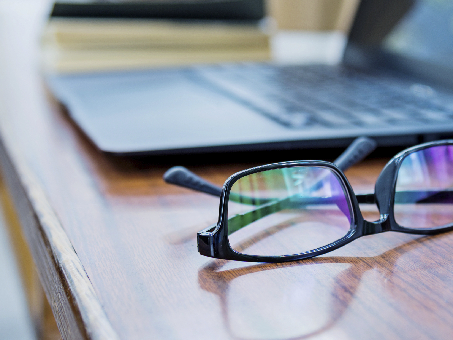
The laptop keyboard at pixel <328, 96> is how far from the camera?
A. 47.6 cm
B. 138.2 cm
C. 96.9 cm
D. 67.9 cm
D
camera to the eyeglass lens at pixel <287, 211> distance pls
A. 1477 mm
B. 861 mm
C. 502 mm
C
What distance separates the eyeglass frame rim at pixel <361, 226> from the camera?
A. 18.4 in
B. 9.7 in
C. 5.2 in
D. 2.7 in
A
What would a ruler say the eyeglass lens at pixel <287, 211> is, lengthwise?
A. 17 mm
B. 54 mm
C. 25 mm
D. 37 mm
B
